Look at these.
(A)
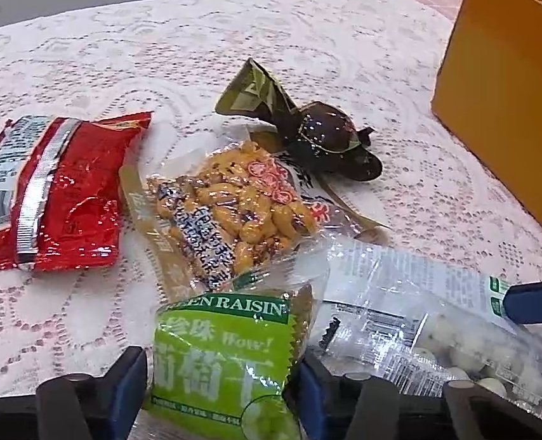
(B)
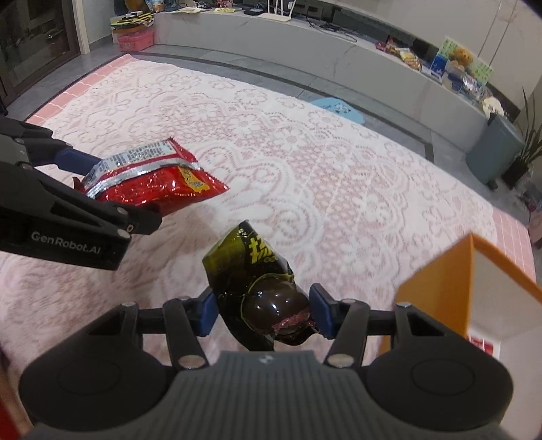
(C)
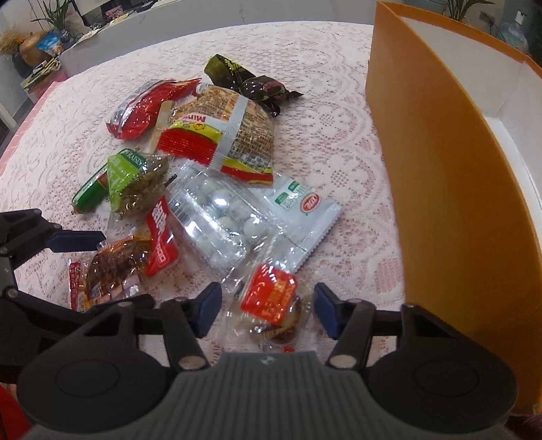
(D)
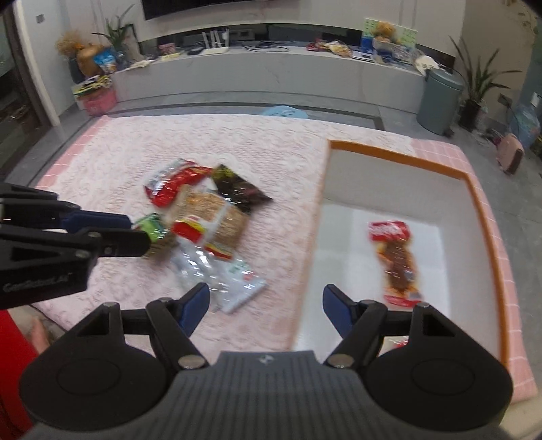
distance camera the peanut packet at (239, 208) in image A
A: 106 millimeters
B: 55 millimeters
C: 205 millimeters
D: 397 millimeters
C
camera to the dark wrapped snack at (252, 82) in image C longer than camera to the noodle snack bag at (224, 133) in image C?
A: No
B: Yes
B
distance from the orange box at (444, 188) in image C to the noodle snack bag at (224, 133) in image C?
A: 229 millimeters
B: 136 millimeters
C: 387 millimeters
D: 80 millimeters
B
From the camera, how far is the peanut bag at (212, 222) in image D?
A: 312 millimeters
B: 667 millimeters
A
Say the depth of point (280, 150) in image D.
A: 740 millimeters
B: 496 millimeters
B
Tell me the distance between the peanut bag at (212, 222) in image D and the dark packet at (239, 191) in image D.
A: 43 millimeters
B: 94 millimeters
B
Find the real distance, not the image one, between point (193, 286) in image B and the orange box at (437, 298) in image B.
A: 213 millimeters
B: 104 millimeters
A
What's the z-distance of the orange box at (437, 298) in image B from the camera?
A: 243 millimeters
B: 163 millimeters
B
